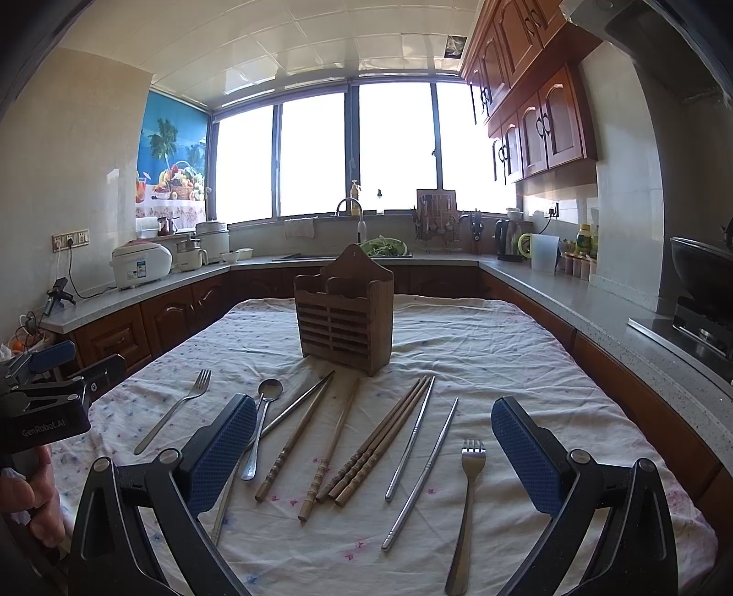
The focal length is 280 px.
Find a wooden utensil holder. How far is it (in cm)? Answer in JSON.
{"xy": [344, 308], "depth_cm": 40.1}
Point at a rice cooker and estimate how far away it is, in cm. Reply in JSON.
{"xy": [140, 264], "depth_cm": 101.4}
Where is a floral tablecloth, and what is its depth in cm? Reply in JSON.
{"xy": [481, 348], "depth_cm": 48.0}
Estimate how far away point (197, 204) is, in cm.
198.2
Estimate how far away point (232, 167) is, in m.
2.063
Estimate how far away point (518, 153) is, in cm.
122.1
